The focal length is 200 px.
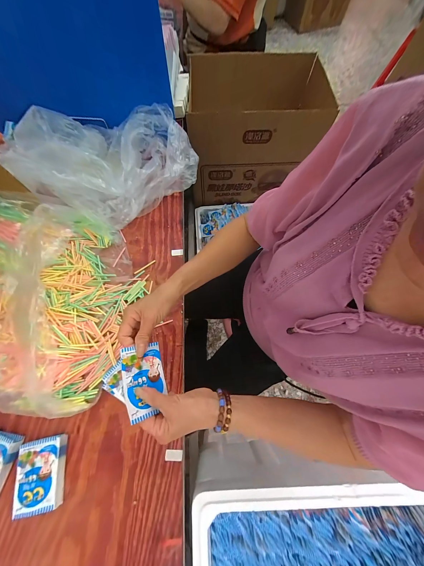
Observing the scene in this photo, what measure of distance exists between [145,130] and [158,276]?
406 millimetres

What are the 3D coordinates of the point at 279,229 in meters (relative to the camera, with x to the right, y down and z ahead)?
(0.101, -0.080, 0.301)

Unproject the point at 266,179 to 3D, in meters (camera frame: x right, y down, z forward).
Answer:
(0.261, -0.491, 0.952)

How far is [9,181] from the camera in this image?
1.418 ft

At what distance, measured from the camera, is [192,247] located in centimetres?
110.5

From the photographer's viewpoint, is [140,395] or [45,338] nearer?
[140,395]

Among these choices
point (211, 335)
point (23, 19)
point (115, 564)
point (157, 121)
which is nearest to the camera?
point (115, 564)

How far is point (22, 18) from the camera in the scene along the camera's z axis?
386mm

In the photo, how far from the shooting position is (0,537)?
0.35 meters

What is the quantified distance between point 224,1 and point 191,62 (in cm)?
19.3

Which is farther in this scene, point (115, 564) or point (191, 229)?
point (191, 229)

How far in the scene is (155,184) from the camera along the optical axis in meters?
0.56

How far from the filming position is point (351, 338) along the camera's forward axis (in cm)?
21.2

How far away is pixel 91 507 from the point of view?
1.179ft

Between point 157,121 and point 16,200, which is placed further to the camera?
point 157,121

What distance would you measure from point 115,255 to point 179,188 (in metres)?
0.27

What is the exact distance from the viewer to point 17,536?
13.67 inches

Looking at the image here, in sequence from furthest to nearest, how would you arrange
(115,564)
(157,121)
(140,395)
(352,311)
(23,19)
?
1. (157,121)
2. (23,19)
3. (115,564)
4. (140,395)
5. (352,311)

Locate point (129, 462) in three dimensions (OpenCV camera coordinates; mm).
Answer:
(-157, 340, 379)

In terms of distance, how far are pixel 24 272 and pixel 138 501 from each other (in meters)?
0.47

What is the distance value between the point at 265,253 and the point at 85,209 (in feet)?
1.45

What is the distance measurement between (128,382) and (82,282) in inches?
12.30

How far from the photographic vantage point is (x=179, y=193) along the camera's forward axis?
1.964 ft
